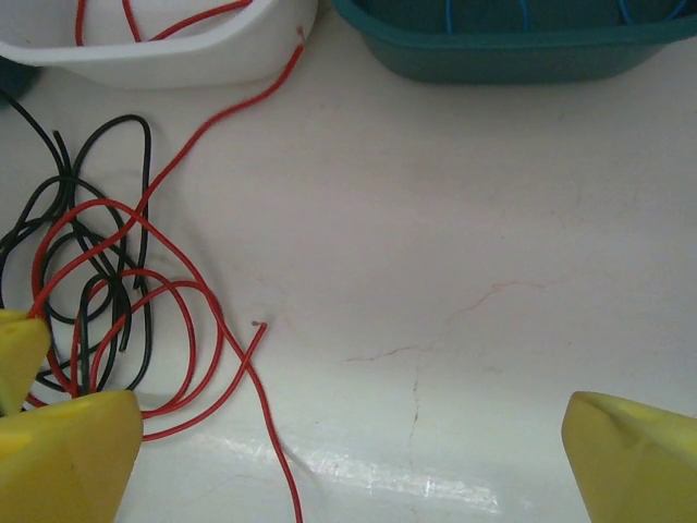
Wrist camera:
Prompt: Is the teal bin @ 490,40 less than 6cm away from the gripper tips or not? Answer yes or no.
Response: no

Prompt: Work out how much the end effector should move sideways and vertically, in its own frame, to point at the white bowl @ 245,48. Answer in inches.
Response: left 1.8in / up 2.8in

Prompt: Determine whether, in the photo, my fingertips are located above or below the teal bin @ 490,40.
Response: below

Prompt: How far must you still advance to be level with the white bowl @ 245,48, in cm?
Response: approx. 13.2cm

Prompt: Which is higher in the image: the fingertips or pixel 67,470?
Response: the fingertips

